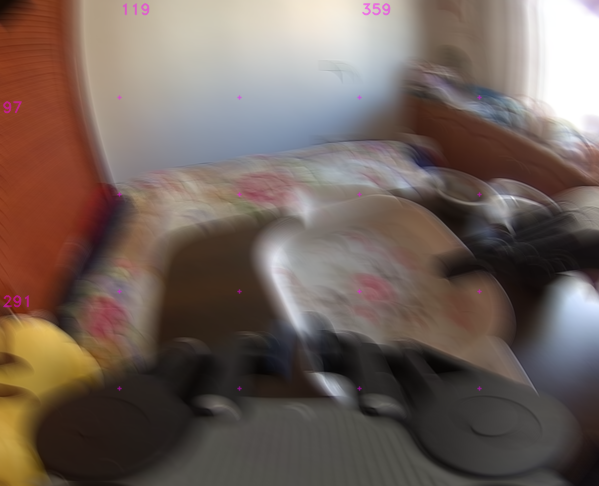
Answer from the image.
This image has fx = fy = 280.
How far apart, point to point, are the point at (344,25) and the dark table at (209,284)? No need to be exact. About 2.1 m.
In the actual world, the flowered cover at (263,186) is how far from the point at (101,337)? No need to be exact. About 0.8 m.
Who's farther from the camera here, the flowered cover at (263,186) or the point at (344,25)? The point at (344,25).
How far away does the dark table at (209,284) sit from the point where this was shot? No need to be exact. About 0.3 m.
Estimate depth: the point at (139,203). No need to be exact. About 1.0 m.
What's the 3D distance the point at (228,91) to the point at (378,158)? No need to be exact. About 1.2 m.
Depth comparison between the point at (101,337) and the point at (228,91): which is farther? The point at (228,91).
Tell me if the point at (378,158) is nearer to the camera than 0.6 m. No.
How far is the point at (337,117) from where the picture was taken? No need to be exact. About 1.9 m.
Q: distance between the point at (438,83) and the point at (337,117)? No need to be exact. About 0.9 m.
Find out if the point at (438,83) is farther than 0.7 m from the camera Yes.
